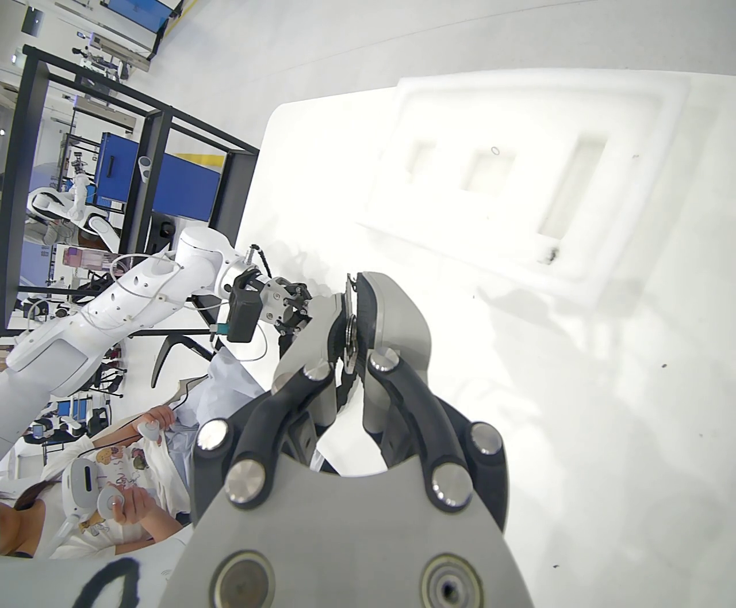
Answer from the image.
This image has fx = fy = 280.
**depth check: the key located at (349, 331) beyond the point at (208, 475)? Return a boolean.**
True

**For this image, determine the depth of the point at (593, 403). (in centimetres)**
24.8

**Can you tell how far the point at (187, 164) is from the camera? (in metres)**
1.959

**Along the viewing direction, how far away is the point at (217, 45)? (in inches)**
97.5

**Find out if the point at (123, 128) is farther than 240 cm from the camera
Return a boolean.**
True

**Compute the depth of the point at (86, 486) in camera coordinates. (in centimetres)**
65.9

